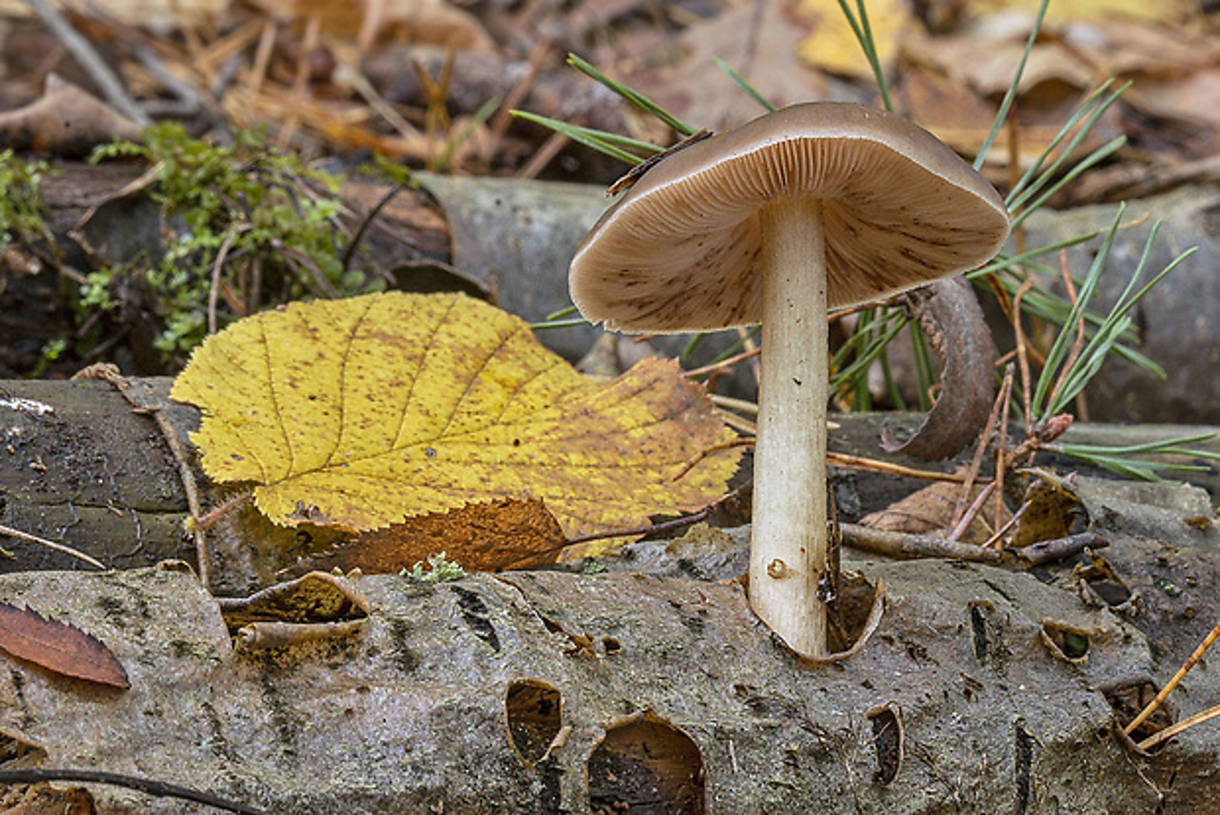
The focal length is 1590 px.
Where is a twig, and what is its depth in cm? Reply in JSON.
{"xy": [965, 550], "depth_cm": 25.6}
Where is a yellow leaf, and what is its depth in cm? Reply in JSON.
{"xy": [439, 420], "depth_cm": 26.7}
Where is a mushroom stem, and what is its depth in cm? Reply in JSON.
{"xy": [793, 432], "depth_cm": 24.3}
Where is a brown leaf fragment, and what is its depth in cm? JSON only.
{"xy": [457, 540], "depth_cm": 23.9}
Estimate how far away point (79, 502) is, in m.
0.235
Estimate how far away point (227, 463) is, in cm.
24.0
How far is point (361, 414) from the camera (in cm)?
26.2
